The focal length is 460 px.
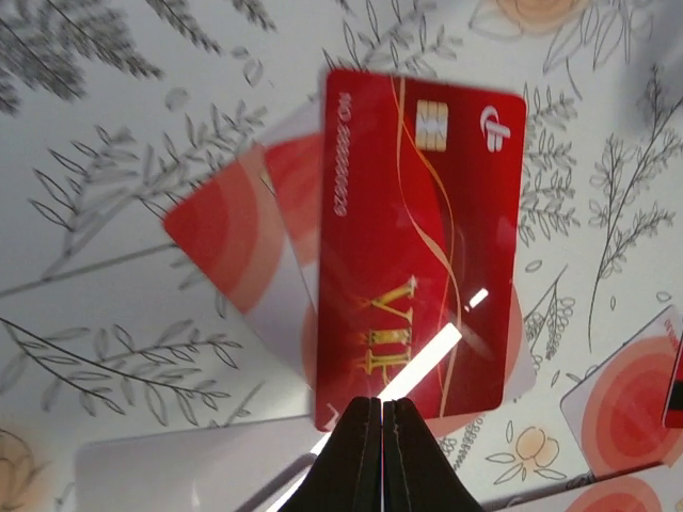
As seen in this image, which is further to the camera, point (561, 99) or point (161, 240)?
point (561, 99)

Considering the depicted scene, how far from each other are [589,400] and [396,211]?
0.09 meters

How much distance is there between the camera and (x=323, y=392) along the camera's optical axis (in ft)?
0.37

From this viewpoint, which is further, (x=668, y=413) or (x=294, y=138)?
(x=668, y=413)

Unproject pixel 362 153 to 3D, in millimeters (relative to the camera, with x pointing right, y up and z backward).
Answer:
(5, 24, -107)

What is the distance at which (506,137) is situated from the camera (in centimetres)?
11.7

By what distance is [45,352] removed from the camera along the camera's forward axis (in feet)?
0.32

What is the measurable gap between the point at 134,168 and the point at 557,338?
0.12 metres

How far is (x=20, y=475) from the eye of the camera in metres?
0.10

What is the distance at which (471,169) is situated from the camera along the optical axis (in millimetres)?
115

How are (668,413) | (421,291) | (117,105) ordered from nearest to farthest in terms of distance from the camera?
(117,105) → (421,291) → (668,413)

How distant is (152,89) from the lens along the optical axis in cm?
9.5

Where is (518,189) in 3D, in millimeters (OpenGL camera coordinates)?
(47, 18, -120)

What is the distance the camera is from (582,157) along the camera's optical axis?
0.13 m

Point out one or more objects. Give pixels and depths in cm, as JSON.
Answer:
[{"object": "red VIP card", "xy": [417, 240], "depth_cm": 11.3}]

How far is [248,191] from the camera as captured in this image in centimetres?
10.2

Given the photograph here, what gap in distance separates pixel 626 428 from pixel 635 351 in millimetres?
26

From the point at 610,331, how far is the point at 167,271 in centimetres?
12.9
